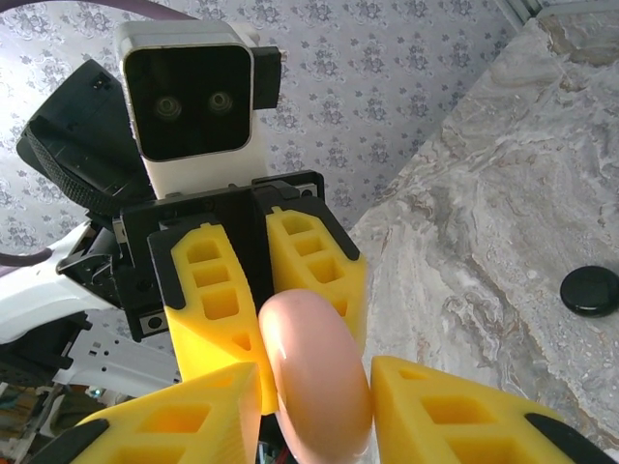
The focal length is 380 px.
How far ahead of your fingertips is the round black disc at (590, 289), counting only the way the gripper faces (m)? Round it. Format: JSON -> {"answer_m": 0.21}
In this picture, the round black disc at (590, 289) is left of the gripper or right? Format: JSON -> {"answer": "right"}
